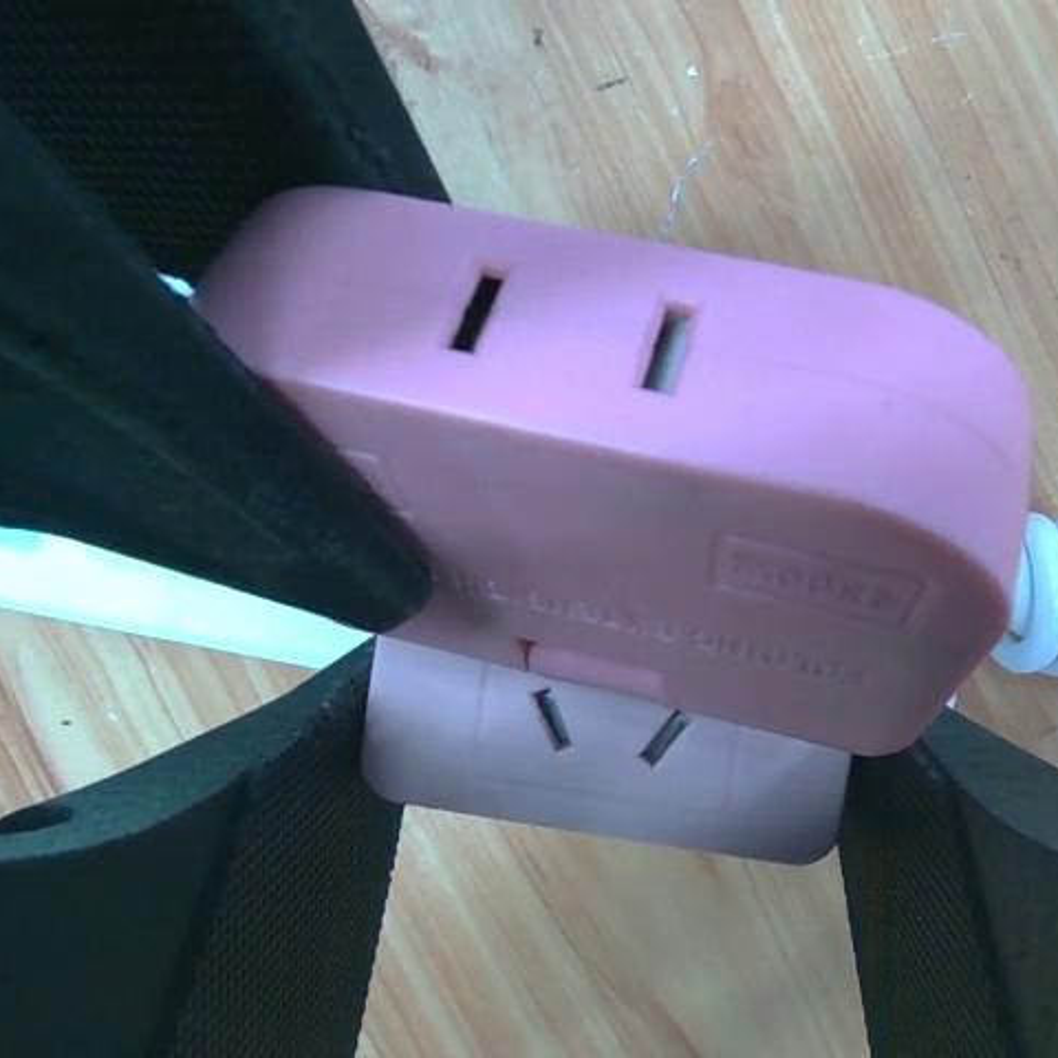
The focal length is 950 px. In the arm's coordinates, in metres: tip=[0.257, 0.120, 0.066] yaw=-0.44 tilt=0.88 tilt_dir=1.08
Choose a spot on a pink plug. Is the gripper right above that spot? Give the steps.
Pink plug: at (691, 441)
Where the gripper would land: (621, 648)
Offset right in the image ~ 0.002 m
Offset up in the image ~ 0.023 m
Image right, in the arm's axes = (cos(yaw), sin(yaw)) = (cos(-0.44), sin(-0.44)) = (0.905, -0.426)
Image up, in the arm's axes = (-sin(yaw), cos(yaw)) = (0.426, 0.905)
Move = offset right * image right + offset up * image up = 0.002 * (0.905, -0.426) + 0.023 * (0.426, 0.905) = (0.012, 0.020) m
Goal = tip + move = (0.257, 0.120) + (0.012, 0.020) = (0.269, 0.140) m
Distance to move = sqrt(0.012**2 + 0.020**2) = 0.023 m
Lined up (within 0.02 m)? 0.023 >= 0.02, so no
